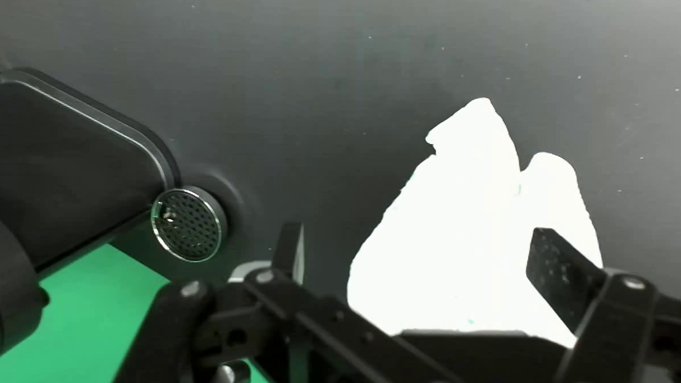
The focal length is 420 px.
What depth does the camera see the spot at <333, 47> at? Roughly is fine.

About 39 centimetres

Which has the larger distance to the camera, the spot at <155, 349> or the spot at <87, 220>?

The spot at <87, 220>

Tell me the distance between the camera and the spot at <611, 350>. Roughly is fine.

About 8 centimetres

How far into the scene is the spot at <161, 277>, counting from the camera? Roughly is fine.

About 56 centimetres

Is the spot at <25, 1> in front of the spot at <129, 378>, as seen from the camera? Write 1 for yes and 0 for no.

0

